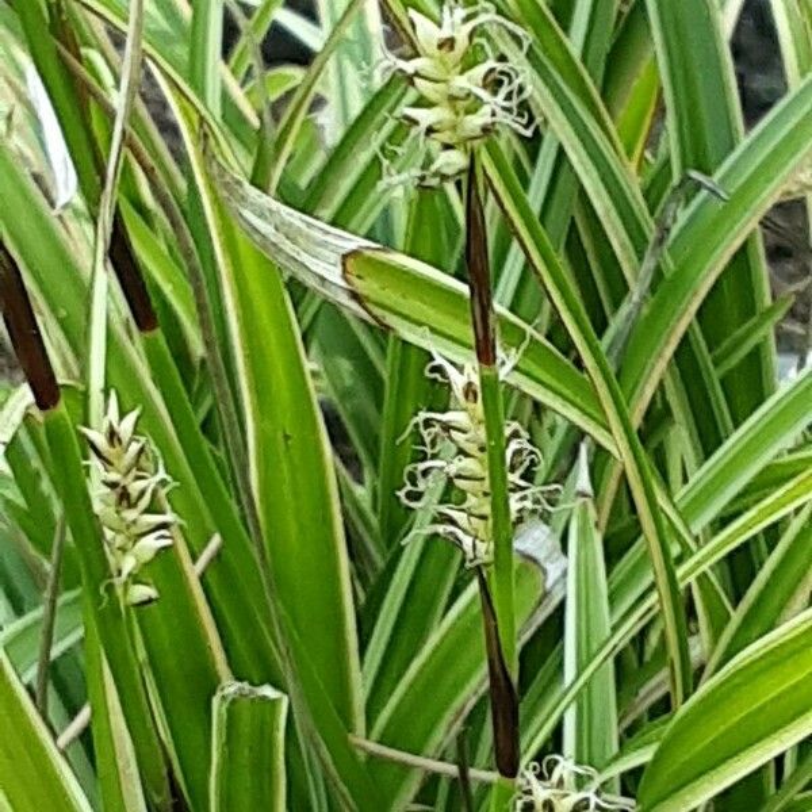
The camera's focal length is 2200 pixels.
**Question:** Report the depth value at the slender stalk at (498, 501). I need it in cm. Just the number.
**Answer:** 20.0

**Question:** Compute the real length of the dark brown stem at (498, 686). I need it in cm. Just the number.
**Answer:** 2.1

